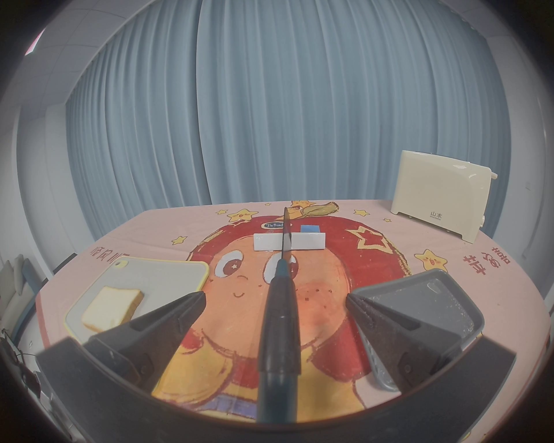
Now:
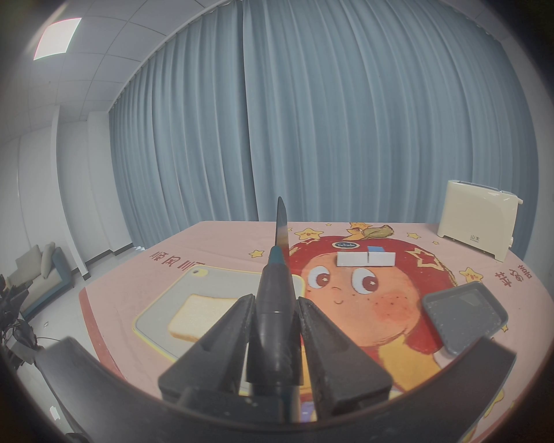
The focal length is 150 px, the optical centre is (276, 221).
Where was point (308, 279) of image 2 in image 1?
[216, 267]
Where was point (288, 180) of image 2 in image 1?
[240, 161]
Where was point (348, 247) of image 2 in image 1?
[277, 228]
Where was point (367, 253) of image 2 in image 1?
[289, 235]
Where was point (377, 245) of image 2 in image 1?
[313, 224]
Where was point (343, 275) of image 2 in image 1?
[257, 261]
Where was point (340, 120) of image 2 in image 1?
[294, 95]
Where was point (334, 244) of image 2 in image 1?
[263, 225]
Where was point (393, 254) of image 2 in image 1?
[323, 235]
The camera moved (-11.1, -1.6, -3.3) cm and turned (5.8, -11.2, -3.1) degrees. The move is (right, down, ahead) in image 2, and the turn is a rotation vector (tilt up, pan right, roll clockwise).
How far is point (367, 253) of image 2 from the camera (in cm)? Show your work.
Match in image 1: (289, 235)
Lens distortion: too large to triangulate
Depth by eye ≈ 25.9 cm
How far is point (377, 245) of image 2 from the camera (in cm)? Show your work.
Match in image 1: (313, 224)
Lens distortion: too large to triangulate
Depth by eye ≈ 32.2 cm
